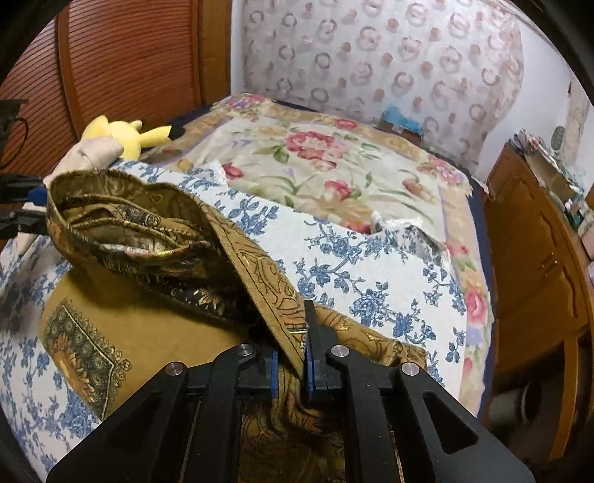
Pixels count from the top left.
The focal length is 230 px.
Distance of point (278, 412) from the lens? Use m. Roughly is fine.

Looks like 0.07 m.

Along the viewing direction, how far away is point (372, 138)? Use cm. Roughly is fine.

97 cm from the camera.

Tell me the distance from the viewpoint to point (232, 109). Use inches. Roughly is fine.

Close to 40 in.

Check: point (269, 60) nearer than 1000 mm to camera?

no

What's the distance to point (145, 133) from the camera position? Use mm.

Its depth is about 556 mm.

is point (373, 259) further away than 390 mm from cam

no

